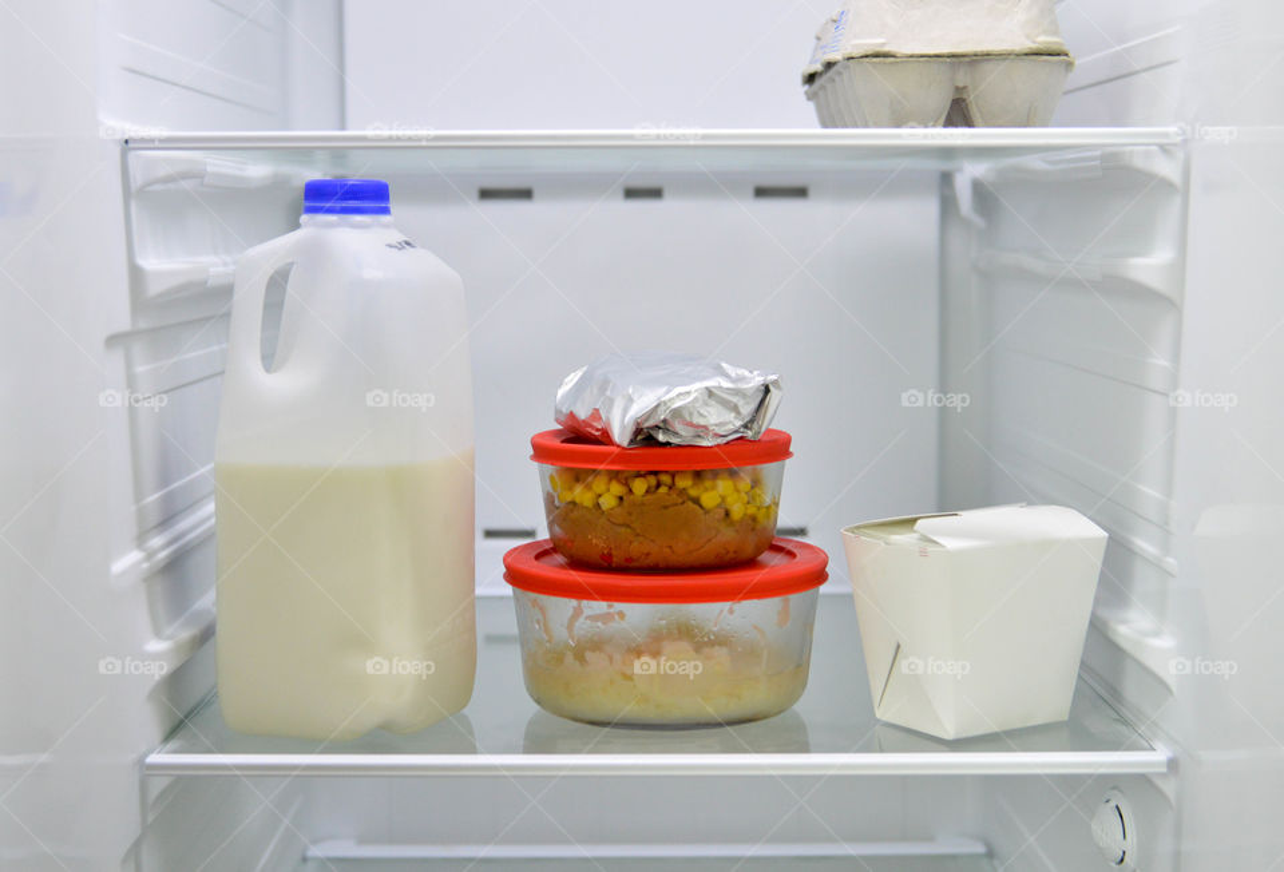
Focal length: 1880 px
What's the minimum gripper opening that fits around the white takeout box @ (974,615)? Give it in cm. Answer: 11.2
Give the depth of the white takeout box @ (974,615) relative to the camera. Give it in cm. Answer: 82.6
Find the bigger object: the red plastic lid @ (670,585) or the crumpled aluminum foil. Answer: red plastic lid
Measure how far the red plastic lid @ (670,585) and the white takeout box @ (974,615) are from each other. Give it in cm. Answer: 13.5
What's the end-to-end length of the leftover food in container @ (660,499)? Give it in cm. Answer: 10.6
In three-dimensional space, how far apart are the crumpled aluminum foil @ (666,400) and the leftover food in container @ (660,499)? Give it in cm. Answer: 4.6
